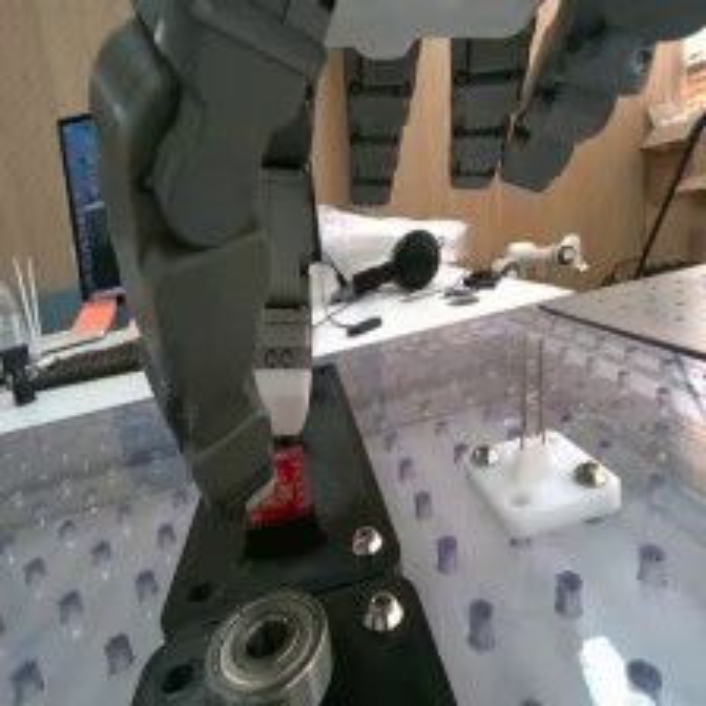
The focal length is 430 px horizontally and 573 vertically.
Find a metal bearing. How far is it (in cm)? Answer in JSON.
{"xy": [275, 650], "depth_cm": 8.6}
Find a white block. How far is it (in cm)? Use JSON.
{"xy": [534, 490], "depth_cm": 14.1}
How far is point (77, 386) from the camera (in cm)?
75.0
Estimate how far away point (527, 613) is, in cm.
11.0
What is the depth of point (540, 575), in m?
0.120
